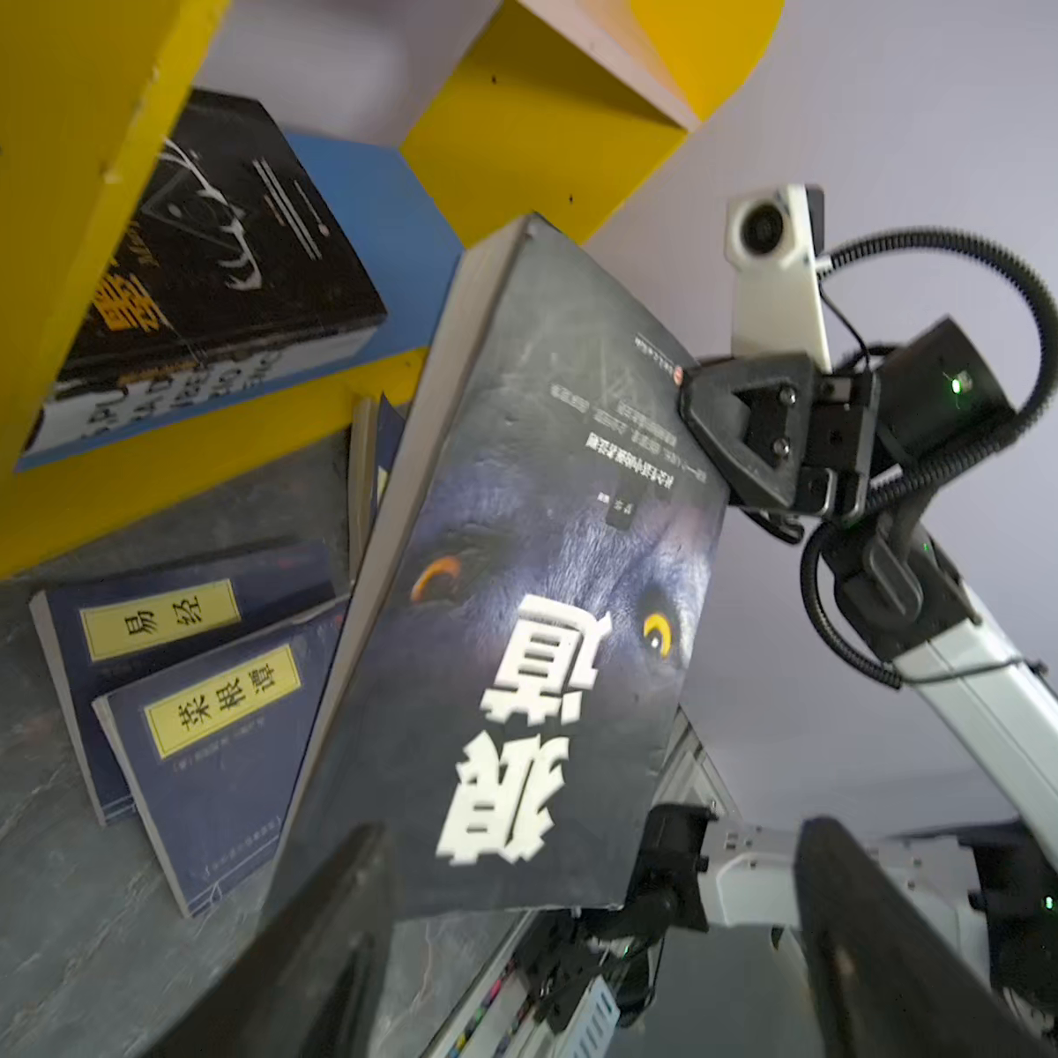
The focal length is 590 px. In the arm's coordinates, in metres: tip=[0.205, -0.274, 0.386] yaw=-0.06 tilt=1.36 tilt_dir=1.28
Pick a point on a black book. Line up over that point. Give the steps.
Black book: pixel (489, 740)
Where the gripper would land: below the picture
Gap right in the picture ≈ 0.036 m
Gap up in the picture ≈ 0.058 m
Picture right, in the arm's axes = (cos(yaw), sin(yaw)) = (cos(-0.06), sin(-0.06)) = (0.998, -0.060)
Picture up, in the arm's axes = (-sin(yaw), cos(yaw)) = (0.060, 0.998)
Move = gap right × picture right + gap up × picture up = 0.036 × (0.998, -0.060) + 0.058 × (0.060, 0.998) = (0.039, 0.056) m
New position = tip + move = (0.205, -0.274) + (0.039, 0.056) = (0.244, -0.218) m
Distance to move = √(0.039² + 0.056²) = 0.068 m
Lined up already (within 0.02 m)? 0.068 ≥ 0.02, so no
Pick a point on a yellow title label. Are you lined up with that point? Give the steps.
Yellow title label: pixel (236, 692)
Where the gripper would land: below the picture
Gap right in the picture ≈ 0.024 m
Gap up in the picture ≈ 0.175 m
Picture right, in the arm's axes = (cos(yaw), sin(yaw)) = (cos(-0.06), sin(-0.06)) = (0.998, -0.060)
Picture up, in the arm's axes = (-sin(yaw), cos(yaw)) = (0.060, 0.998)
Move = gap right × picture right + gap up × picture up = 0.024 × (0.998, -0.060) + 0.175 × (0.060, 0.998) = (0.034, 0.173) m
New position = tip + move = (0.205, -0.274) + (0.034, 0.173) = (0.239, -0.101) m
Distance to move = √(0.034² + 0.173²) = 0.176 m
Lined up (within 0.02 m)? 0.176 ≥ 0.02, so no
